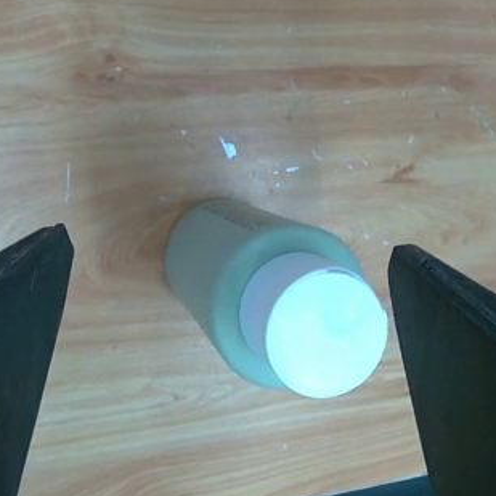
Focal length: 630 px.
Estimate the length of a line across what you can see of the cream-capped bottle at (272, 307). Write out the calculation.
Real size ≈ 6.4 cm
Edges: (248, 379), (301, 224)
Size in pixels = sqrt((301 - 248)^2 + (379 - 224)^2) = 164 px
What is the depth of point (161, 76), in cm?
35.8
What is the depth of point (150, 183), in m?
0.359
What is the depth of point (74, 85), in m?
0.346
